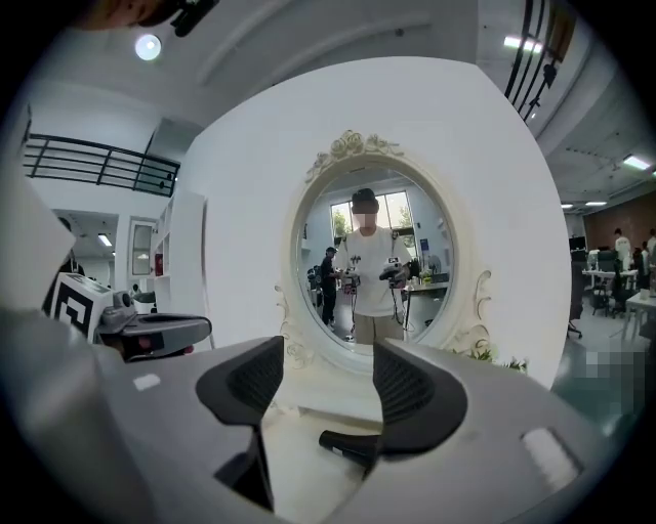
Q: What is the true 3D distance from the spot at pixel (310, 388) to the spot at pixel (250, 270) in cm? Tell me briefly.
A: Just about 49.6 centimetres.
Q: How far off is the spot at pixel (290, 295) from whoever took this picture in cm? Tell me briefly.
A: 48.5 centimetres from the camera.
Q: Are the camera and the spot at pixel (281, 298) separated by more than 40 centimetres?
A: yes
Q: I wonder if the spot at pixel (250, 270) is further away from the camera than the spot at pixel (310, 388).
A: yes
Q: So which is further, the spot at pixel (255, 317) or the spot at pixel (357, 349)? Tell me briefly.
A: The spot at pixel (255, 317) is further.
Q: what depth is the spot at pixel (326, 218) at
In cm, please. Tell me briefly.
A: Its depth is about 47.2 centimetres.
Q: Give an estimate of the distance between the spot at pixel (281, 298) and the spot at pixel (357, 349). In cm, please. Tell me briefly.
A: It's about 29.3 centimetres.
